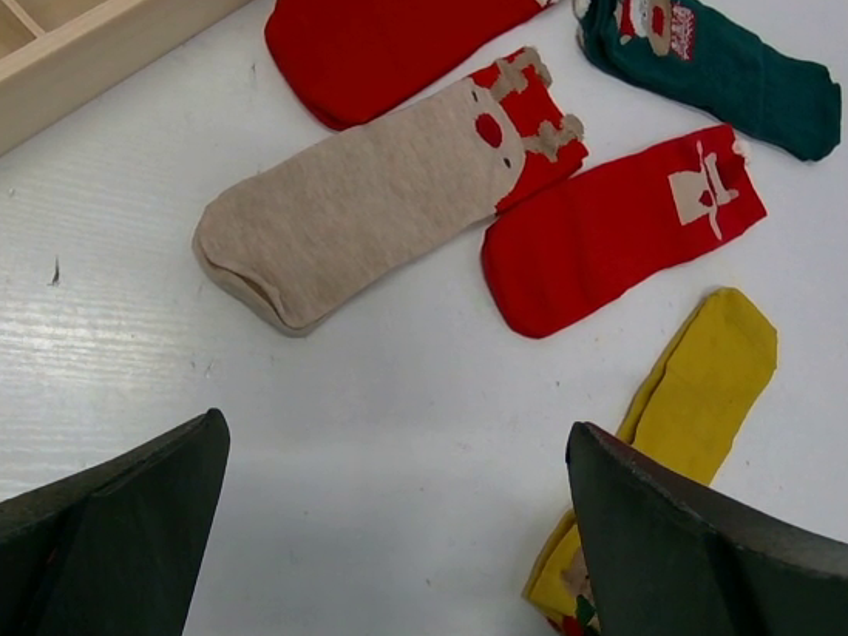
How wide is the beige sock near 308,232 where the fingers would close on it, in centimeters?
7.7 cm

Which sits in front relative to the camera, the beige sock near 308,232 or the dark green sock near 651,36?
The beige sock

